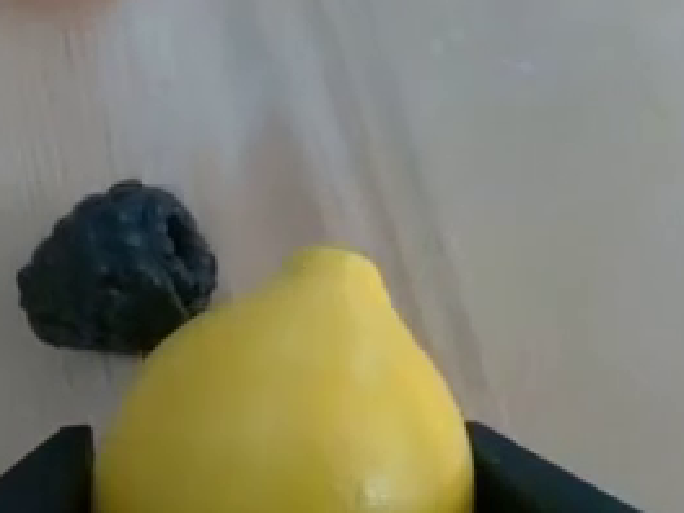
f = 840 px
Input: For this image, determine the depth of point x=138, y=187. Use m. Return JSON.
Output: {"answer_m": 0.109}
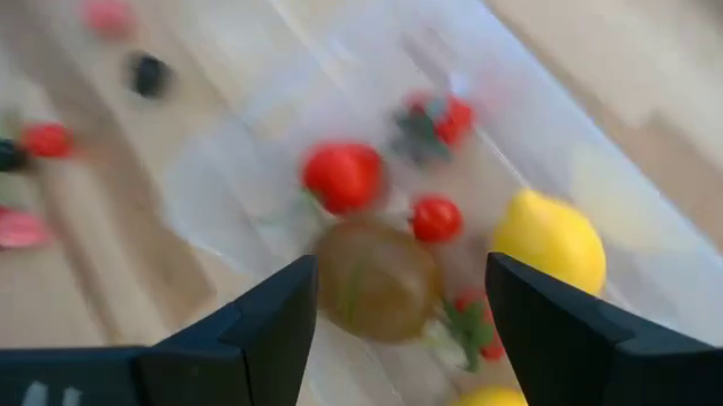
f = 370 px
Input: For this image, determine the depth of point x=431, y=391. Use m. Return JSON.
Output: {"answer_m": 0.195}
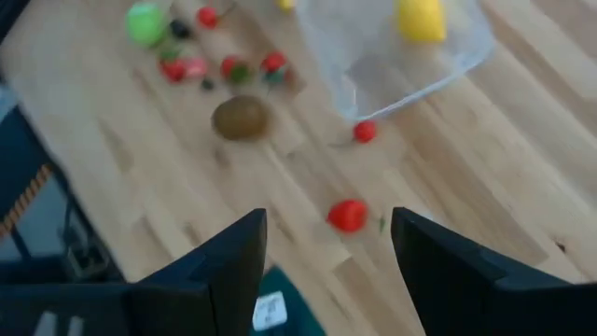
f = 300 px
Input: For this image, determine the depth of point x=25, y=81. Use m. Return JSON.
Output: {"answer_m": 0.521}
